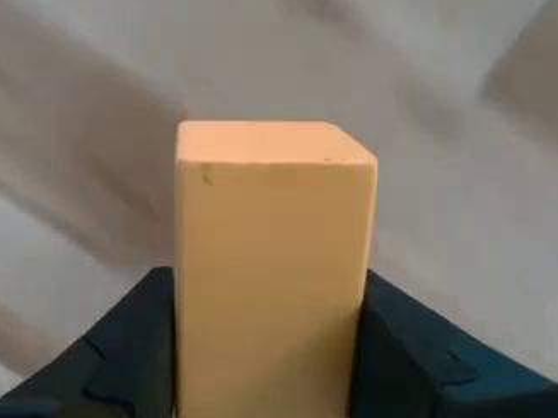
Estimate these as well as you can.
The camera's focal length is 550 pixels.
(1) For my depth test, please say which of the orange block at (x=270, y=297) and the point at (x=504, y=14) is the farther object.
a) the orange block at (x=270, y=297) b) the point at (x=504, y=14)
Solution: b
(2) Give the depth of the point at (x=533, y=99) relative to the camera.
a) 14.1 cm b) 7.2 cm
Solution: a
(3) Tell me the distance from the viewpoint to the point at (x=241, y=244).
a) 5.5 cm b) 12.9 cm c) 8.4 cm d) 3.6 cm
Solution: c
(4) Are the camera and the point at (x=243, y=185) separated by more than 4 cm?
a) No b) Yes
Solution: b
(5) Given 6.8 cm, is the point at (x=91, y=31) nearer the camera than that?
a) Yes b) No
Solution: b
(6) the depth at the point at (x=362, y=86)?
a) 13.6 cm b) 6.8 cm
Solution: a
